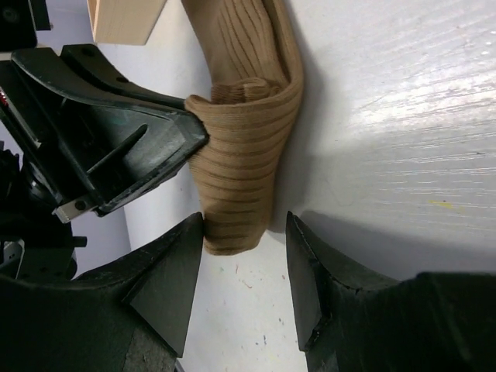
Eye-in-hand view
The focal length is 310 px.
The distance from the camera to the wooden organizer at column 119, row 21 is 0.295 m.
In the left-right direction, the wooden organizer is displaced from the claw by 0.128 m to the left.
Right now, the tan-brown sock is 0.094 m from the gripper tips.
